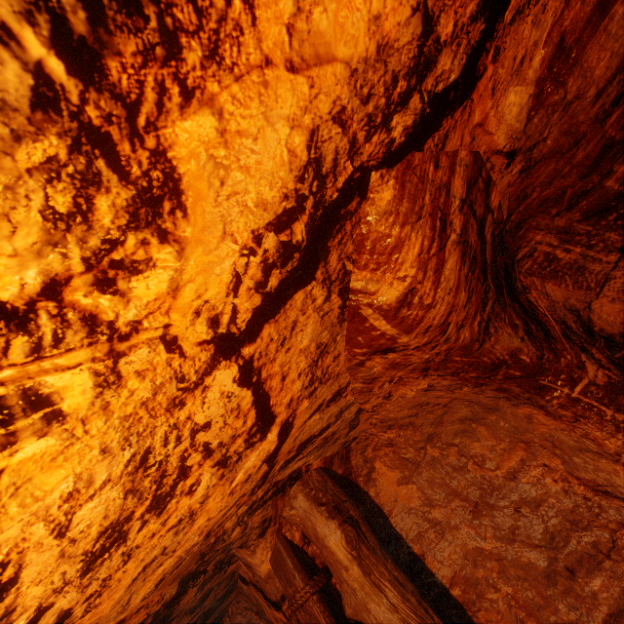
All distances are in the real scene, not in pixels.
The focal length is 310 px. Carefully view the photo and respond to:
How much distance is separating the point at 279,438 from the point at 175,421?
2.02ft

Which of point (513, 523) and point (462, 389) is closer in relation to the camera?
point (462, 389)

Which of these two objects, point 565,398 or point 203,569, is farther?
point 203,569

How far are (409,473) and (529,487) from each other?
740 mm

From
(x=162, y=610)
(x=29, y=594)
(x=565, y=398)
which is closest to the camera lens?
(x=29, y=594)

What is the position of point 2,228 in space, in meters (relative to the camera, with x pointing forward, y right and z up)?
(0.53, -0.53, 0.14)

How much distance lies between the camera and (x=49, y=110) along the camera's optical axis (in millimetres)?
483

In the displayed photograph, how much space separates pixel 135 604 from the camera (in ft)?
4.42

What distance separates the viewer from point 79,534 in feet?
2.86

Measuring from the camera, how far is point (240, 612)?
9.51 ft

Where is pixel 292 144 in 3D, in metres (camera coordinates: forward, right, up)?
(0.77, -0.05, 0.41)

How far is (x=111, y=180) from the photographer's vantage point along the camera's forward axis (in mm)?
586

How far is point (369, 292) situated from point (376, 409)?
3.59 feet

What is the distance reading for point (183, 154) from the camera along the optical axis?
2.08ft

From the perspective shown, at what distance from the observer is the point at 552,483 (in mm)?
1857

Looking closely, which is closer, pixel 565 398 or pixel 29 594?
pixel 29 594

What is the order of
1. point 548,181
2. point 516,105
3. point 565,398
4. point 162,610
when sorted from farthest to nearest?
1. point 162,610
2. point 565,398
3. point 548,181
4. point 516,105

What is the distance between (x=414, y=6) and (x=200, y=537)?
204 cm

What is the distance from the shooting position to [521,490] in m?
1.95

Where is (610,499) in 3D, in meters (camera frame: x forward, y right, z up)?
(1.69, 1.62, -1.02)

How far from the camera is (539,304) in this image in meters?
1.77

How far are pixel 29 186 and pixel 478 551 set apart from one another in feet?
9.08

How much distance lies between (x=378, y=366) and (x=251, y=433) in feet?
2.43
